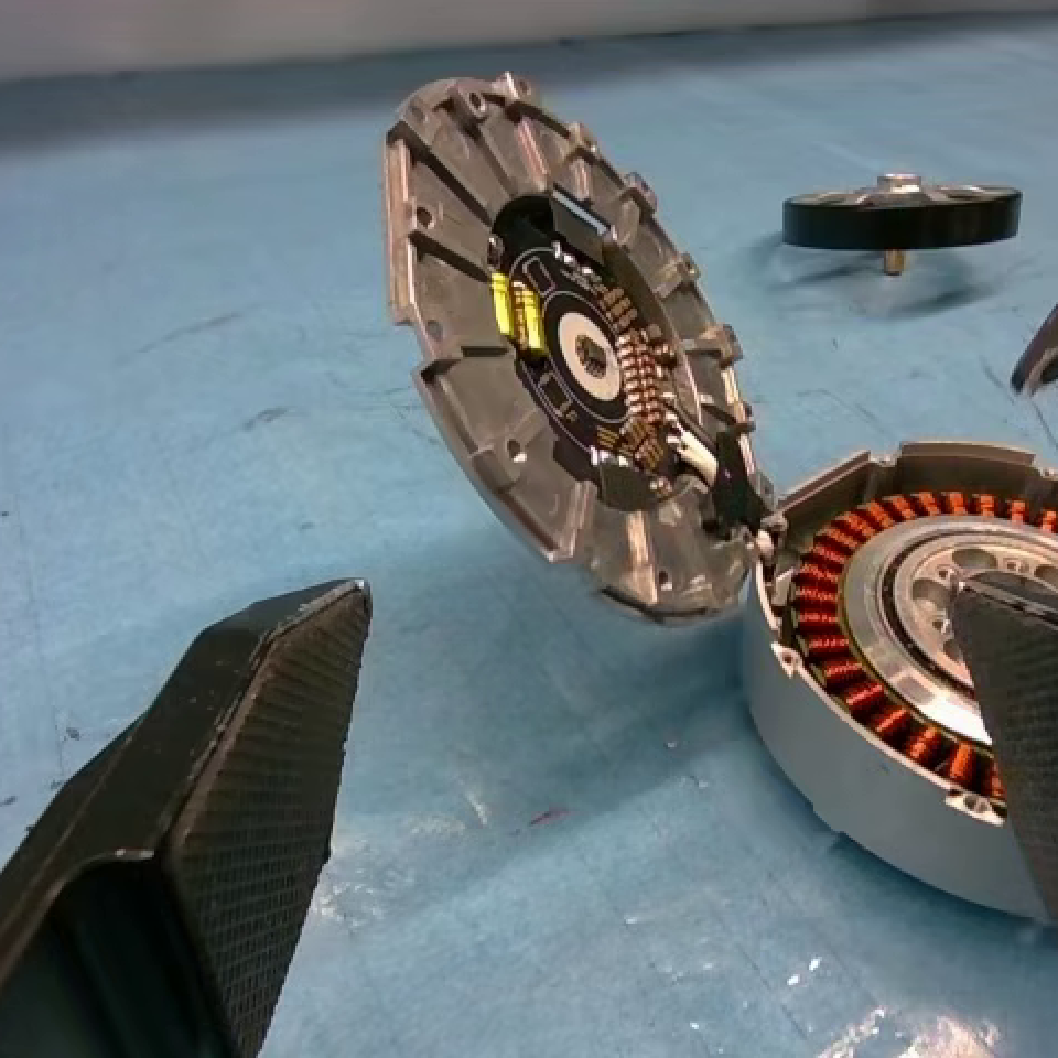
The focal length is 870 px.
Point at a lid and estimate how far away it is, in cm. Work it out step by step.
Position in the image: (576, 373)
Opposite edges: (425, 90), (713, 613)
Apparent size = √((713 - 425)² + (613 - 90)²) = 597 px
True size ≈ 9.6 cm
Distance = focal length · true size / apparent size = 870 · 9.6 / 597 = 14.0 cm
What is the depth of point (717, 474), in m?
0.17
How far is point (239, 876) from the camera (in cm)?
6.9
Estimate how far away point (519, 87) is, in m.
0.15
